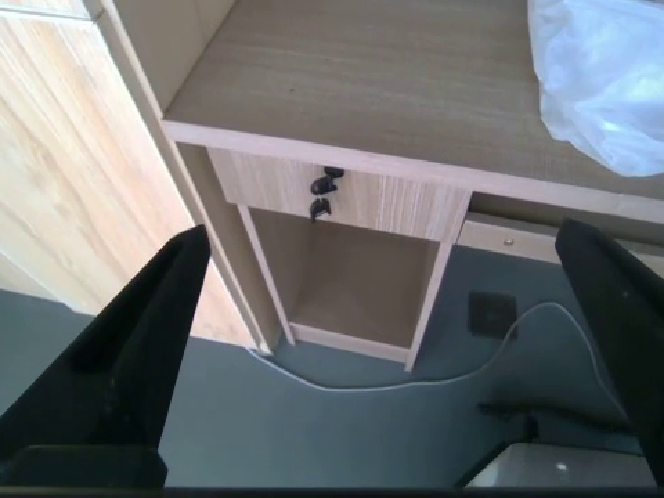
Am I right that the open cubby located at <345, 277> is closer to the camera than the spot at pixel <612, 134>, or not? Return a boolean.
False

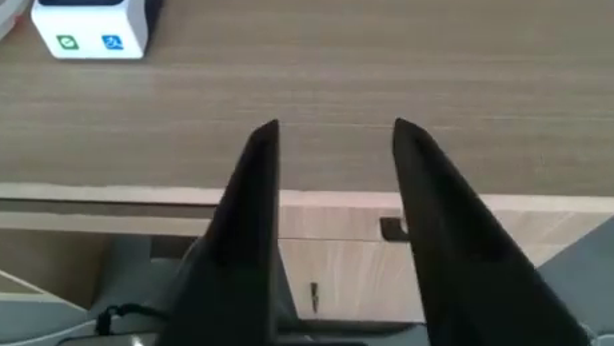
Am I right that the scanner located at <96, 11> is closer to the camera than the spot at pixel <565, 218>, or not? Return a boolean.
True

